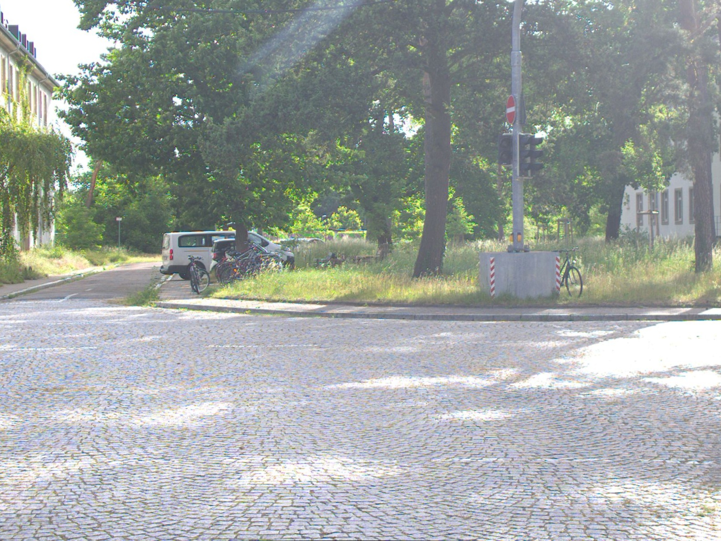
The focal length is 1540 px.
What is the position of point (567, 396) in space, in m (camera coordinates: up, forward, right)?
(-1.18, 14.49, 1.93)

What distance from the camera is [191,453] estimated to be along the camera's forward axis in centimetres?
1066

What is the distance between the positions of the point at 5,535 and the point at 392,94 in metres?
31.3

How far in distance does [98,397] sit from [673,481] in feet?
21.3

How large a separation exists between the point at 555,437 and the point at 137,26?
4487 centimetres

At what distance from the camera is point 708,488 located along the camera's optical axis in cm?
959

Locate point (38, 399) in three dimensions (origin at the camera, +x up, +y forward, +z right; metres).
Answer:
(-1.19, 14.38, -3.01)

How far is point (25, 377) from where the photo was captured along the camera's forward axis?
16593 millimetres

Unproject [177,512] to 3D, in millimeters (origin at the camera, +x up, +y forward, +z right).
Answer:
(-1308, 8402, -996)

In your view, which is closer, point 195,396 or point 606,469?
point 606,469

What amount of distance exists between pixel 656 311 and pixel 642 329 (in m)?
5.41

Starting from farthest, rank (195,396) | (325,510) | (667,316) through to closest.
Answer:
(667,316) > (195,396) > (325,510)

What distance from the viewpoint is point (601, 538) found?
25.6 feet

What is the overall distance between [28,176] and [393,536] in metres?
54.4

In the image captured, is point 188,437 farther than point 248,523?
Yes

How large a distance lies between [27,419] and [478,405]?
3958mm

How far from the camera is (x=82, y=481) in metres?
9.53

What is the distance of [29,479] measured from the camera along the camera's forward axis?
963 cm

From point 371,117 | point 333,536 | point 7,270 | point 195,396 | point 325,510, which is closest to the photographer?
point 333,536

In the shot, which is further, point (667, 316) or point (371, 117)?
point (371, 117)

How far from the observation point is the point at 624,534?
26.0 ft

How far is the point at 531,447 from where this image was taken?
11089 mm

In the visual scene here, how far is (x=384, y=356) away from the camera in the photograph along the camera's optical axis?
62.9 feet
